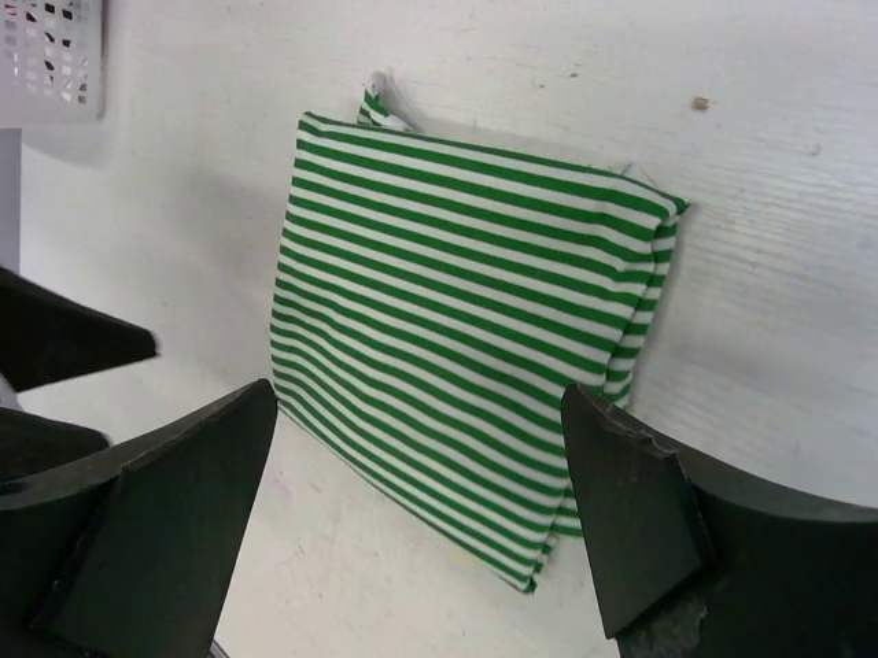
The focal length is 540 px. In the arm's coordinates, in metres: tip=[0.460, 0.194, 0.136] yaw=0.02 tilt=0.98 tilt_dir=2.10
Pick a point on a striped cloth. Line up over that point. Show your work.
Striped cloth: pixel (461, 280)
Spot straight below the gripper: (554, 364)
Gap right in the image ≈ -0.045 m
Gap up in the image ≈ 0.035 m
Image right, in the arm's axes = (cos(yaw), sin(yaw)) = (cos(0.02), sin(0.02)) = (1.000, 0.020)
Image up, in the arm's axes = (-sin(yaw), cos(yaw)) = (-0.020, 1.000)
Move = gap right * image right + gap up * image up = -0.045 * (1.000, 0.020) + 0.035 * (-0.020, 1.000) = (-0.046, 0.034) m
Target = tip + move = (0.460, 0.194) + (-0.046, 0.034) = (0.414, 0.228) m
Length of the move = sqrt((-0.046)^2 + 0.034^2) = 0.057 m
Lined up before moving (within 0.02 m)? 0.057 >= 0.02, so no
